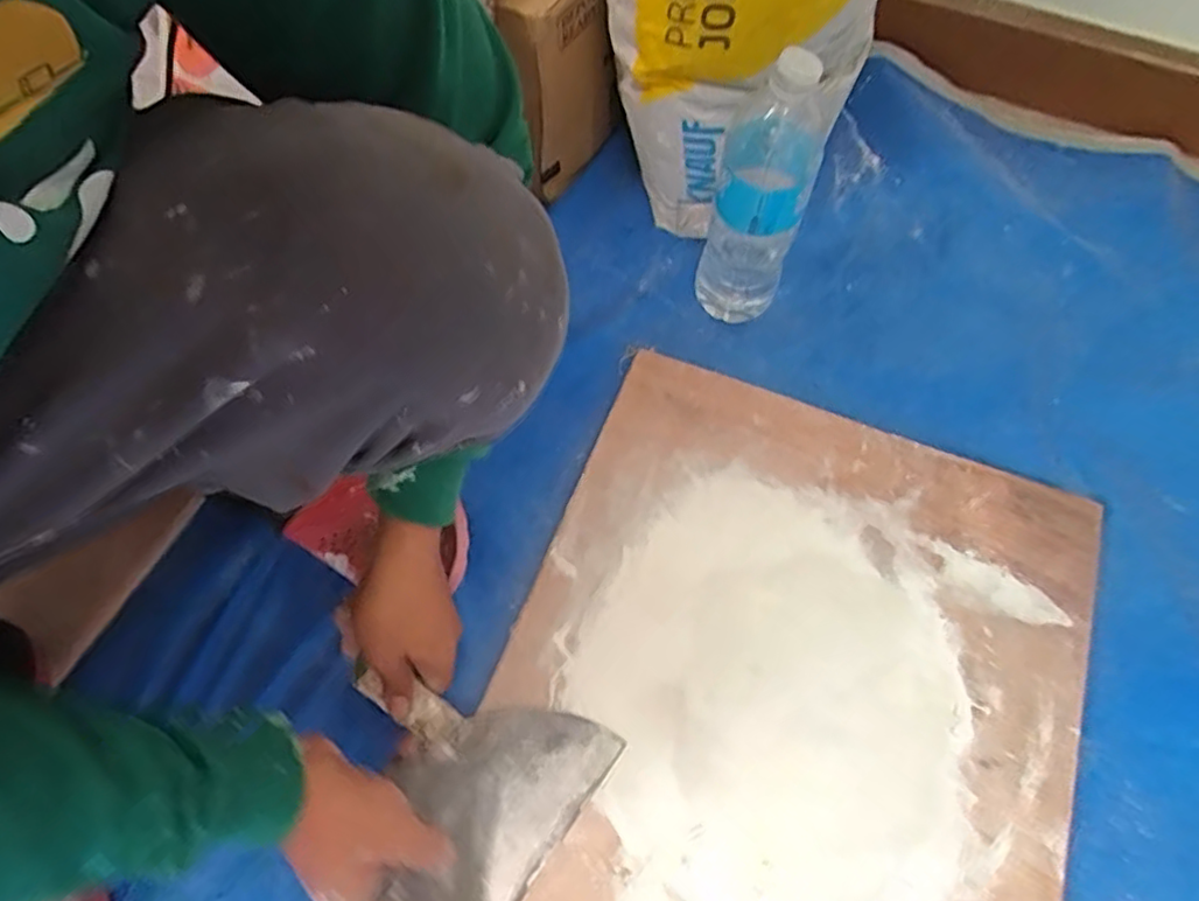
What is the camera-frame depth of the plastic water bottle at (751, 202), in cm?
60.1
